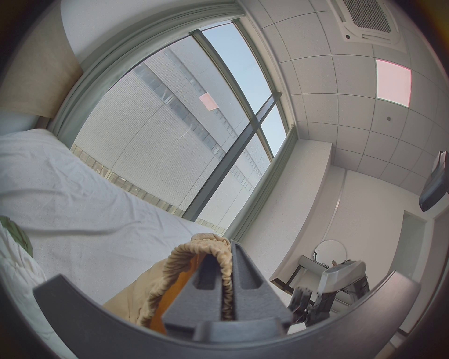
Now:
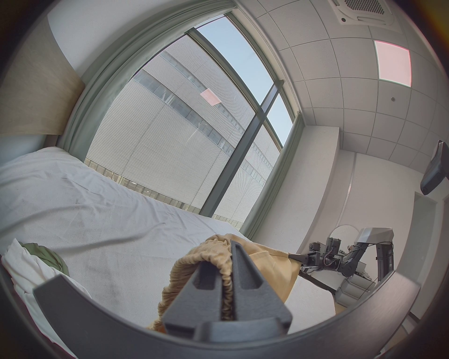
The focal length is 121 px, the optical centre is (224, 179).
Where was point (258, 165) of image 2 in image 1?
[249, 173]
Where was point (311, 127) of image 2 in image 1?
[304, 141]
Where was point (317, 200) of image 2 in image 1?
[304, 213]
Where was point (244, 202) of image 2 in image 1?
[230, 209]
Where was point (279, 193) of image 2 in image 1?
[266, 204]
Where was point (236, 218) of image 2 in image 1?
[222, 225]
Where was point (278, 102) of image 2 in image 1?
[273, 113]
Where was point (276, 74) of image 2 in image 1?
[274, 86]
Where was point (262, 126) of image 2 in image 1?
[255, 135]
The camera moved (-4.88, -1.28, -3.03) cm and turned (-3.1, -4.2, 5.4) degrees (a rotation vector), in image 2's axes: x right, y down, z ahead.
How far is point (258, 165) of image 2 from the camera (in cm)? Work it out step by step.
Same point in image 1: (249, 173)
Lens distortion: small
Corrected for the turn = (249, 173) rotated by (3.1, 4.2, -5.4) degrees = (258, 163)
Shift in y = 163 − 165 = -2 px, too small to triangulate
Depth by eye ≈ 186.3 cm
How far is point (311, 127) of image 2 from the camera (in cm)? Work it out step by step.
Same point in image 1: (304, 141)
Lens distortion: too large to triangulate
Depth by eye ≈ 221.0 cm
